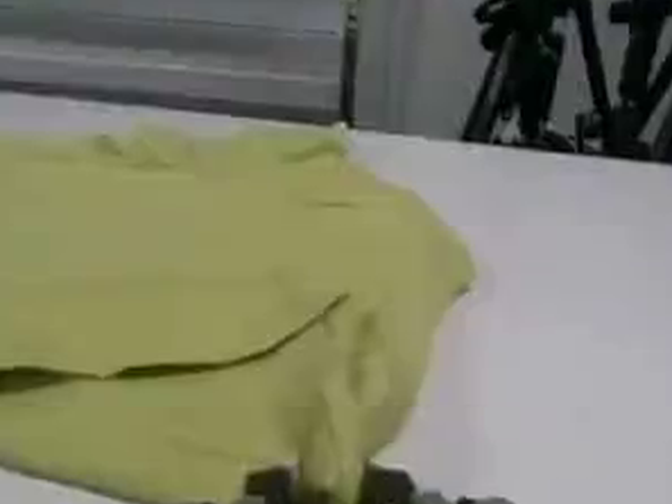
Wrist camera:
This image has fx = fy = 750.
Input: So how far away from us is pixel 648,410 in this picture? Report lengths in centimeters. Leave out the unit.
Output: 25.6
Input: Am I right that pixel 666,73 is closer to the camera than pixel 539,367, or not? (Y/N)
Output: N
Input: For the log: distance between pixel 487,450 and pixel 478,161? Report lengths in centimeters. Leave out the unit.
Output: 28.3
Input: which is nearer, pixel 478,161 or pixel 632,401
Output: pixel 632,401
